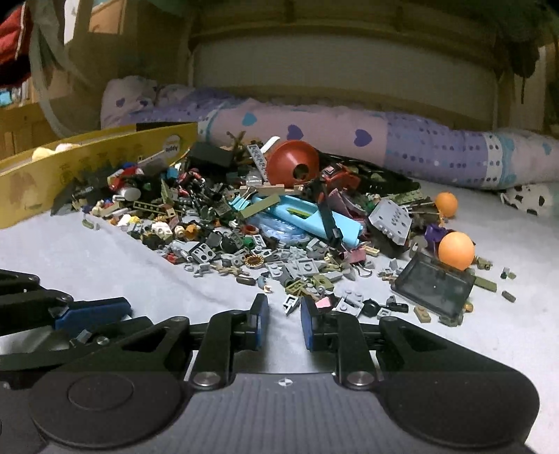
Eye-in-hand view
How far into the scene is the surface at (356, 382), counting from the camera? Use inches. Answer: 2.1 inches or so.
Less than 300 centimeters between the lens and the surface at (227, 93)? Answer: yep
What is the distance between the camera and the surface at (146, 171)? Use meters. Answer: About 0.318 meters from the camera.
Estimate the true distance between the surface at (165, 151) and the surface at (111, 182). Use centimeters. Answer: Roughly 24.9 centimeters.
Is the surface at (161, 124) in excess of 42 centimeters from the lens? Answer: yep
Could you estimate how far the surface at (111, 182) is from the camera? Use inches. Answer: Around 12.3 inches.
